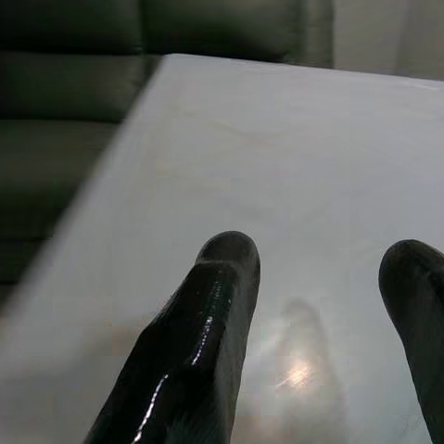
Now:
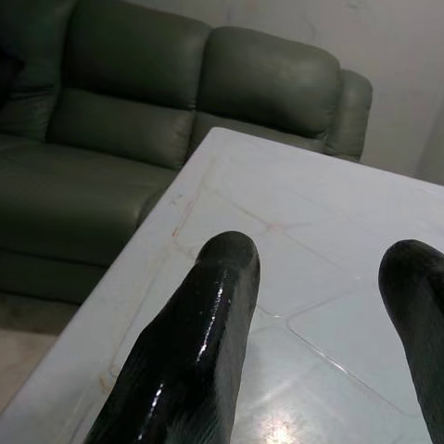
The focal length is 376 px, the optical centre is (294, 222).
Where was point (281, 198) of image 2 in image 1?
[265, 109]
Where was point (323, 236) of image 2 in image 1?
[324, 138]
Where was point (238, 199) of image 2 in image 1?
[218, 115]
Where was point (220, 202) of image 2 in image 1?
[198, 120]
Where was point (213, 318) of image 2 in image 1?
on the gripper
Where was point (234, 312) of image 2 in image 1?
on the gripper
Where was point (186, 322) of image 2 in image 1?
on the gripper
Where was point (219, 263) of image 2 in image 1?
on the gripper
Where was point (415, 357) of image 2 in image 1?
on the gripper
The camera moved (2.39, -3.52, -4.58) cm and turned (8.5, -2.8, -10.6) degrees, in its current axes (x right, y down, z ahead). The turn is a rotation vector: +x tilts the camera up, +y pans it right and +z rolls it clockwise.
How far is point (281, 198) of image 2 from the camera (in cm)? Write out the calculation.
Same point in image 1: (265, 109)
Lens distortion: small
With the camera's turn undone = (265, 109) rotated by (-8.5, 2.8, 10.6) degrees = (300, 166)
Shift in y = 166 - 198 = -32 px
Pixels from centre = 166 - 222 = -56 px
Depth = (focal length * move down - pixels from centre * move ahead) / shift = (376 * (-3.52) - (-56) * (-4.58)) / (-32) = (-1323.52 - 256.48) / (-32) = -1580 / (-32) = 49.4 cm
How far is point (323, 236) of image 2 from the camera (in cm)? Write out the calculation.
Same point in image 1: (324, 138)
Lens distortion: small
With the camera's turn undone = (324, 138) rotated by (-8.5, 2.8, 10.6) degrees = (351, 203)
Shift in y = 203 - 236 = -33 px
Pixels from centre = 203 - 222 = -19 px
Depth = (focal length * move down - pixels from centre * move ahead) / shift = (376 * (-3.52) - (-19) * (-4.58)) / (-33) = (-1323.52 - 87.02) / (-33) = -1410.54 / (-33) = 42.7 cm
